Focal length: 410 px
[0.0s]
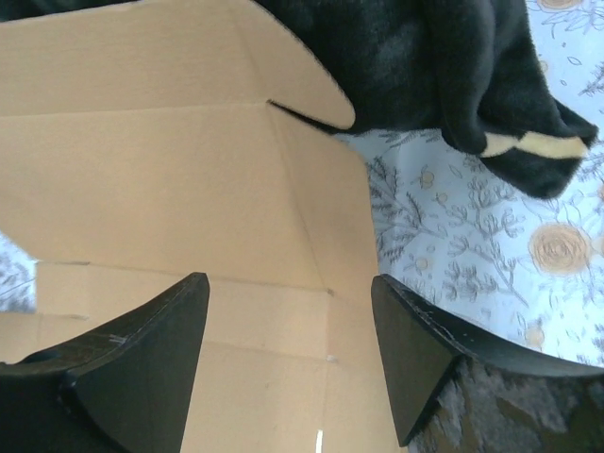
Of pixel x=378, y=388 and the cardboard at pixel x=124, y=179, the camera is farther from pixel x=378, y=388.
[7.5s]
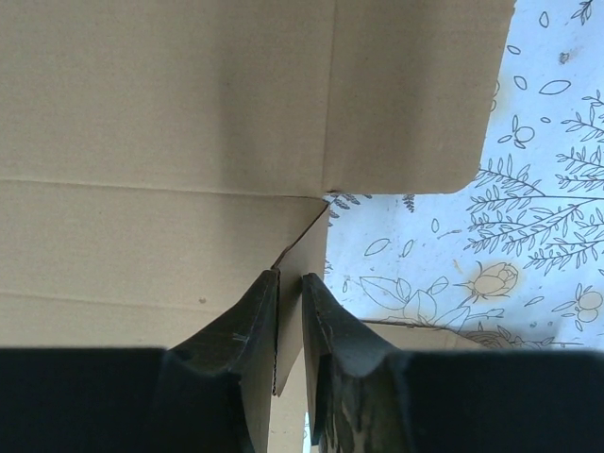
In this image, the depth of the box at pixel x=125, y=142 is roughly 163 mm.
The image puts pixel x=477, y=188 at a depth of 169 mm.
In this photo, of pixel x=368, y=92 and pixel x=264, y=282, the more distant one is pixel x=368, y=92.
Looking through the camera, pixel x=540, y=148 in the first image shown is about 299 mm away.
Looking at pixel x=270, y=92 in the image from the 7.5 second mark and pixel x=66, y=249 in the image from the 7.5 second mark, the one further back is pixel x=66, y=249 in the image from the 7.5 second mark.
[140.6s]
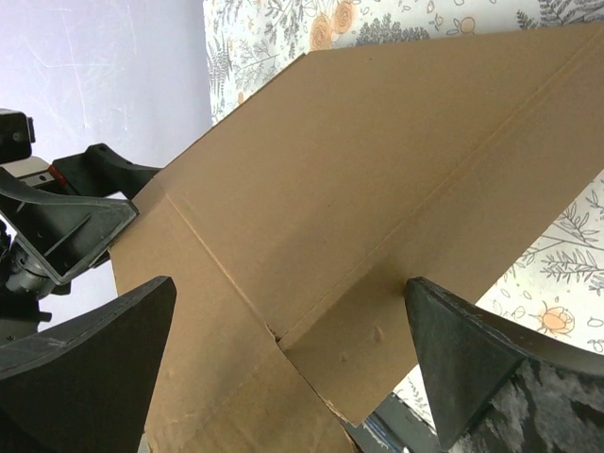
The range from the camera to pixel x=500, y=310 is 282 mm.
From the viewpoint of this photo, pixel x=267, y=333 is 140 mm away.
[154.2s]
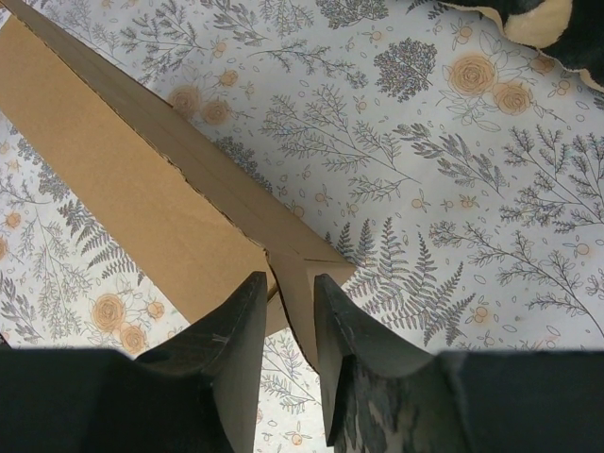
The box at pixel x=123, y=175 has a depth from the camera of 224 mm.
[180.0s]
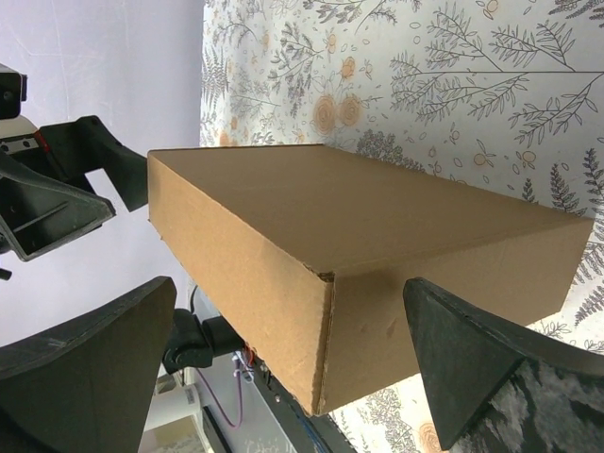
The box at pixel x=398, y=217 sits 206 mm from the camera.
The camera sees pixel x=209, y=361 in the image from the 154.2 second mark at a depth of 70 mm.
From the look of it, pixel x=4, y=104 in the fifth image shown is 335 mm from the camera.
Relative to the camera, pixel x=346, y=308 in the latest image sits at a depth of 146 mm.
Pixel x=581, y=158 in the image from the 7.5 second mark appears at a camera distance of 162 mm.
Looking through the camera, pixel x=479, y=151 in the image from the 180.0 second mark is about 282 mm away.
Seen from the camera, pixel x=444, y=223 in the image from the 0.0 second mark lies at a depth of 325 mm.
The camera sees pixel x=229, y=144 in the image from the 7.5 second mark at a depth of 162 mm.
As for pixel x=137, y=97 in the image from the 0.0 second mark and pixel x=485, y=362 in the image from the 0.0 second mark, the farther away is pixel x=137, y=97 in the image from the 0.0 second mark.
